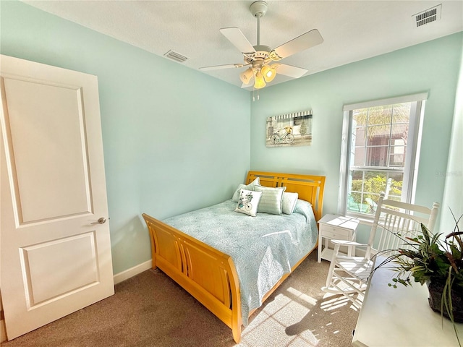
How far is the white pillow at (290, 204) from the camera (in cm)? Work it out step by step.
Endpoints: (290, 192), (290, 214)
Physical size ≈ 32.2 cm
Apparent size = 214 − 192 = 22 px
Focal length ≈ 190 px
Depth = focal length × physical size / apparent size = 190 × 32.2 / 22 = 278.1 cm
